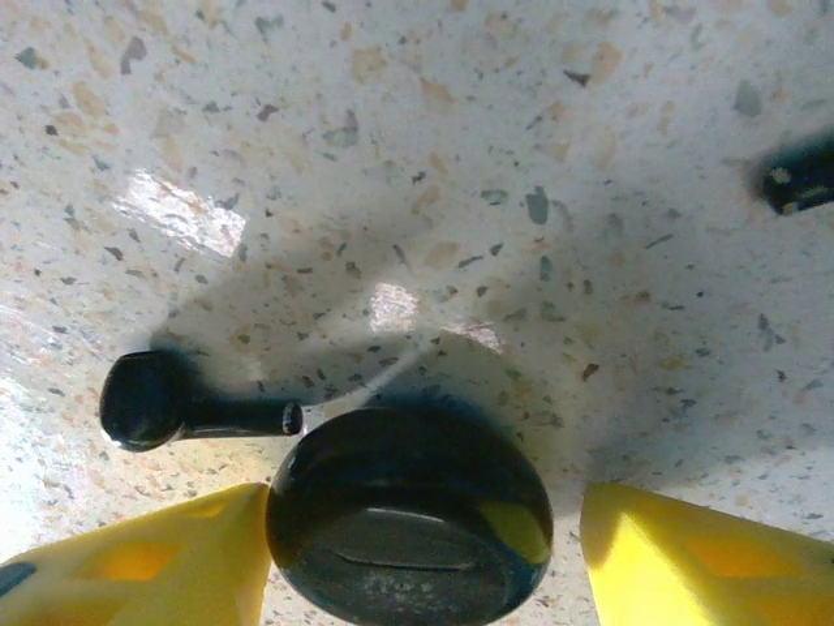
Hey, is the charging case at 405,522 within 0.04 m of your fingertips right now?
yes
